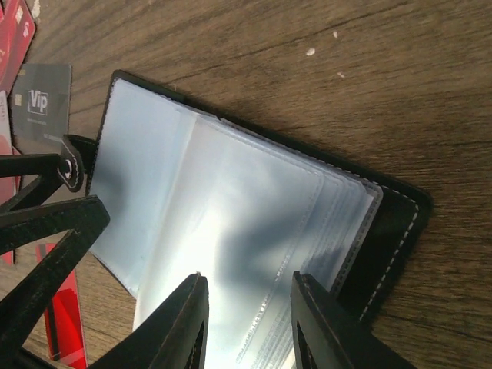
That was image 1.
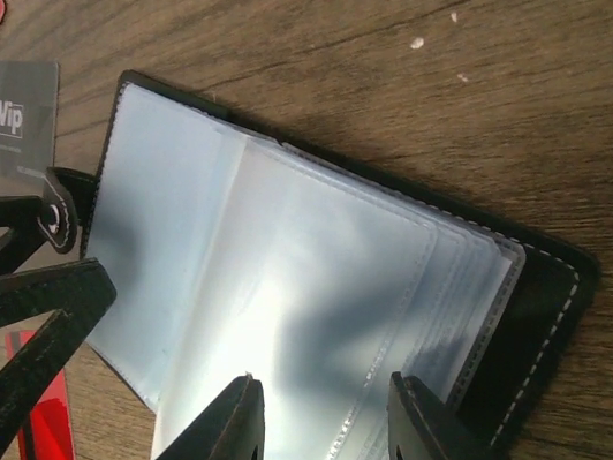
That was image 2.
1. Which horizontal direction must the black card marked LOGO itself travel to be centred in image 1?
right
